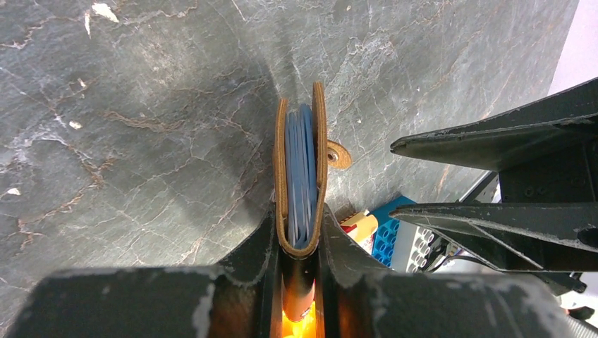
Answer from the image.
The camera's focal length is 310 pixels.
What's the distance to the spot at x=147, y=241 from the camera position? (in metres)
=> Its depth is about 0.150 m.
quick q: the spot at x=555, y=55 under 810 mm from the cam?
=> yes
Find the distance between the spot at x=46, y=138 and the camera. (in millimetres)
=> I'd estimate 108 mm.
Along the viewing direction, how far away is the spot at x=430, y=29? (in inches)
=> 9.1 in from the camera.
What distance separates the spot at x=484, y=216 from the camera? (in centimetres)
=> Approximately 13.9 cm.
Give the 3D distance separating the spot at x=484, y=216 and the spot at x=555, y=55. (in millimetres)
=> ~489 mm
